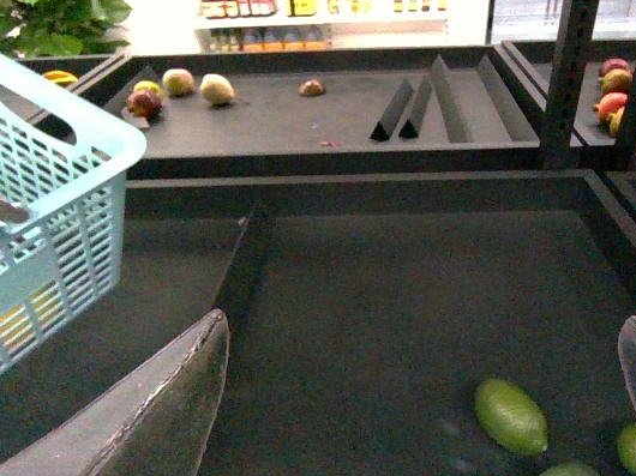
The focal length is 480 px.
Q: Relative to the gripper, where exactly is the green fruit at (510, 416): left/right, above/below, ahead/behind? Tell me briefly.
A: I'd say 11.8 centimetres to the right, 33.6 centimetres down and 24.0 centimetres forward.
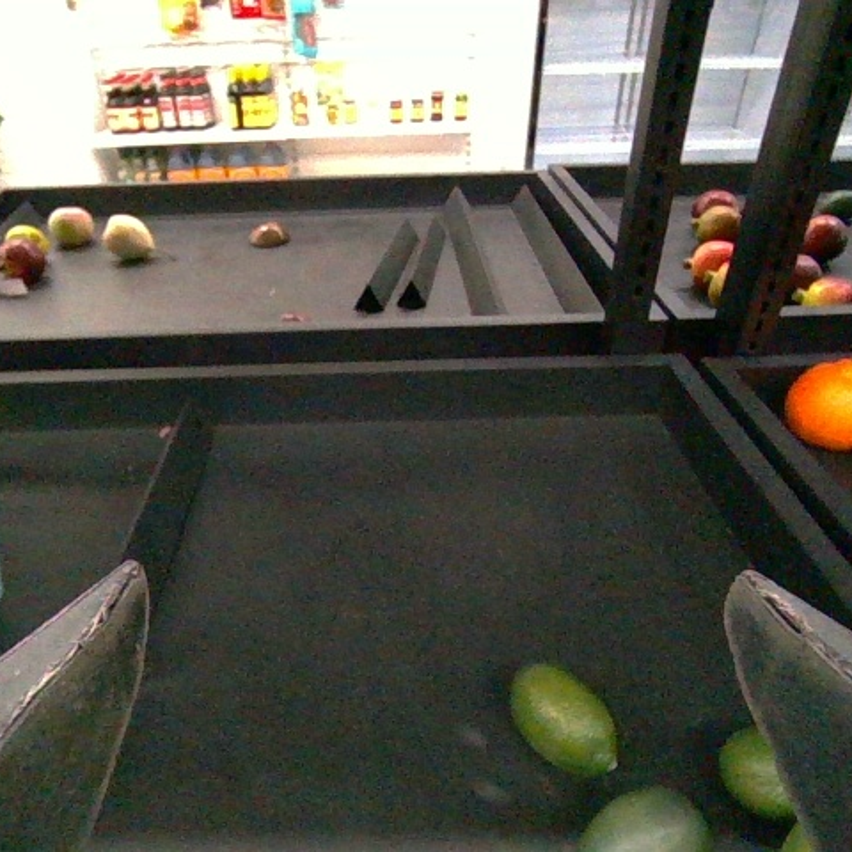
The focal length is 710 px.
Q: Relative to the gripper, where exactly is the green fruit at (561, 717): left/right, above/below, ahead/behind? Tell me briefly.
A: I'd say 11.6 centimetres to the right, 33.7 centimetres down and 24.2 centimetres forward.
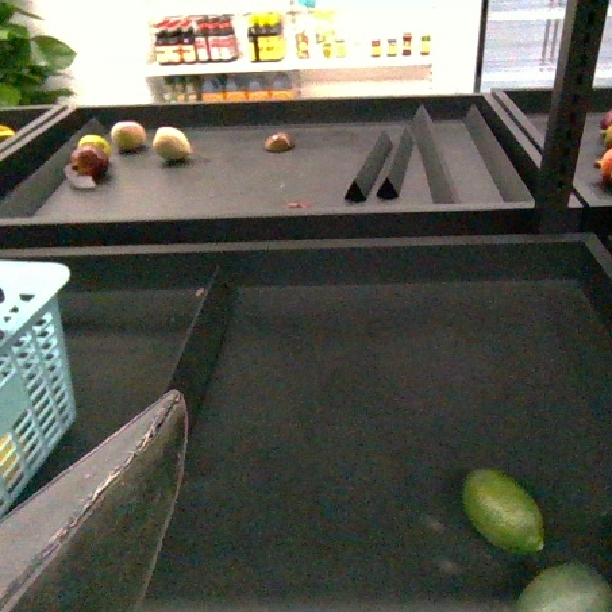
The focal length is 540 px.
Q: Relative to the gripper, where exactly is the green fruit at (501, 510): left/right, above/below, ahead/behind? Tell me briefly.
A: I'd say 11.6 centimetres to the right, 33.7 centimetres down and 24.2 centimetres forward.
